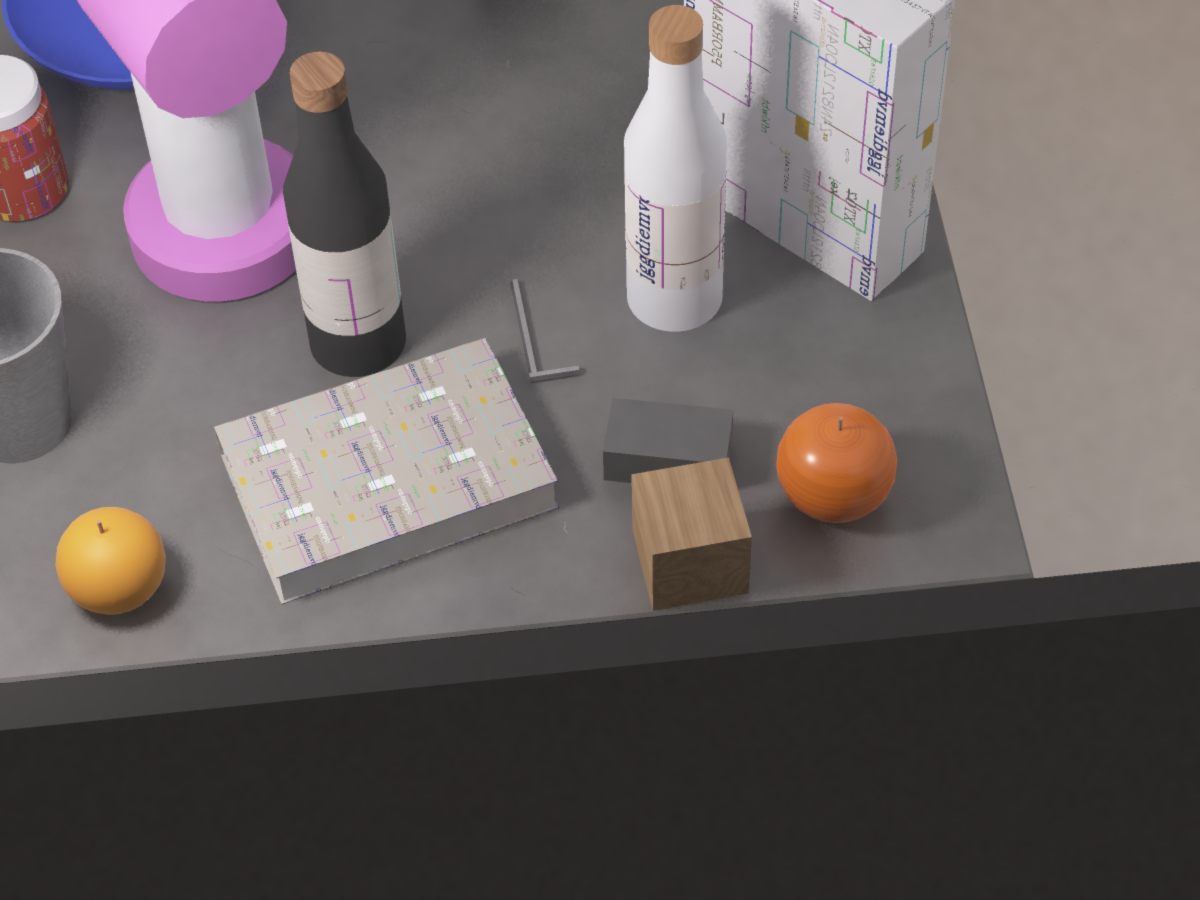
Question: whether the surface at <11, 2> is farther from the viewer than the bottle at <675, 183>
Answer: Yes.

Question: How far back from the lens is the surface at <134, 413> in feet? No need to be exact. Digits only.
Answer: 5

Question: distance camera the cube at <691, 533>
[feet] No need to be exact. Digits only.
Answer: 5

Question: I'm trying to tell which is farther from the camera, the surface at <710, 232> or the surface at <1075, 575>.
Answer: surface at <710, 232>

